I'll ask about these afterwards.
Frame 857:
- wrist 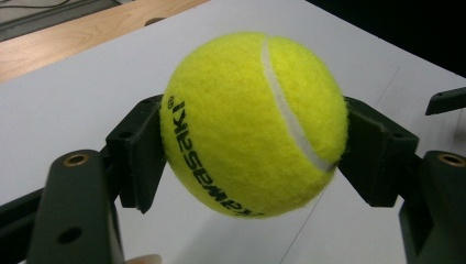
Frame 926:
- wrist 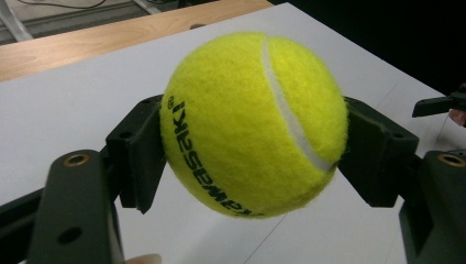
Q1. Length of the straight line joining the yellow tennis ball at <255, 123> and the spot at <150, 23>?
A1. ~447 millimetres.

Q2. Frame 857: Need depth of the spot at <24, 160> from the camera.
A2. ~192 millimetres.

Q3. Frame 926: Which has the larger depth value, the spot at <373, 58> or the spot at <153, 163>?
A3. The spot at <373, 58>.

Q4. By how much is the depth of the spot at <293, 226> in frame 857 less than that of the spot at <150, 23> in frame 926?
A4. 235 millimetres.

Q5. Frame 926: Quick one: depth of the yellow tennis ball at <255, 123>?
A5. ~55 millimetres.

